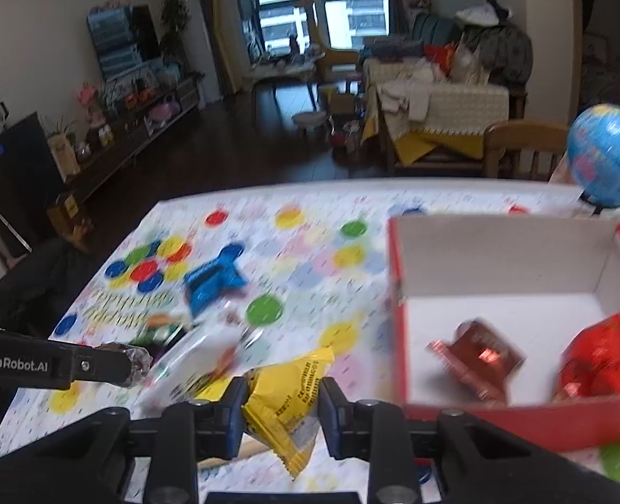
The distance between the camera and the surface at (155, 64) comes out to 368 cm.
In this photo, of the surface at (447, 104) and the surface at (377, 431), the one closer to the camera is the surface at (377, 431).
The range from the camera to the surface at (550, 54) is 161 cm.
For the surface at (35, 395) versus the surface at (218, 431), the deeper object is the surface at (35, 395).
